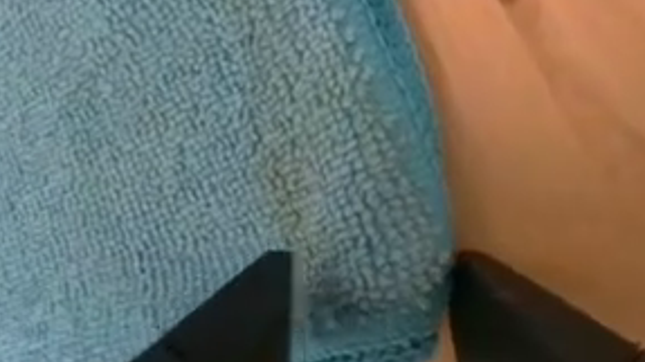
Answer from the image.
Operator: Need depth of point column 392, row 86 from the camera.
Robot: Roughly 10 cm.
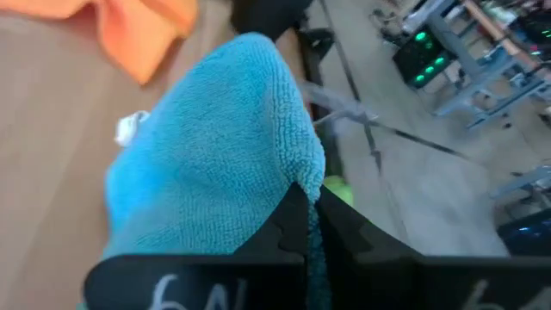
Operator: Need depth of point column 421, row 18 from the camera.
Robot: Roughly 332 cm.
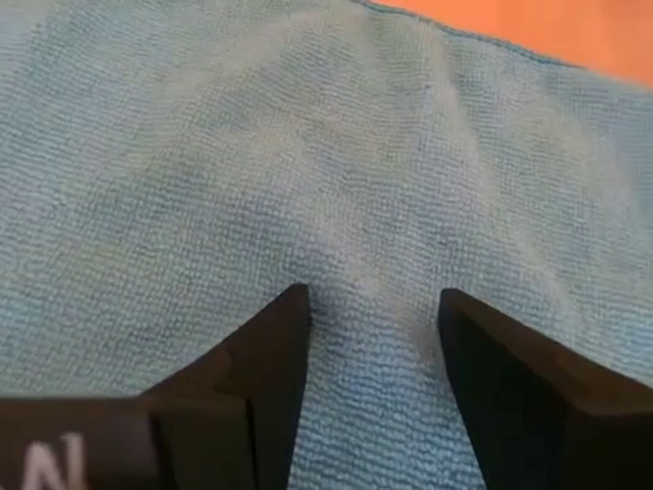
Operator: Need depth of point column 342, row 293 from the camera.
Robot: Roughly 11 cm.
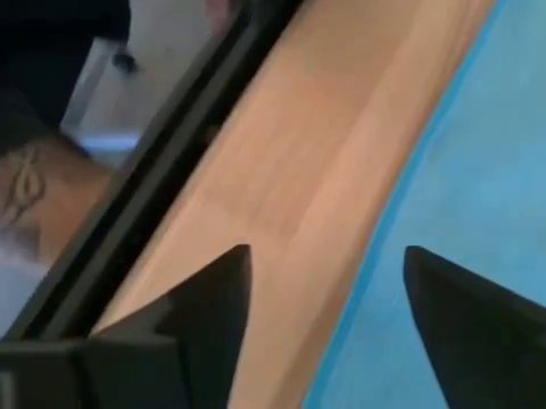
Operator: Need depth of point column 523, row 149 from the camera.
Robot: Roughly 14 cm.
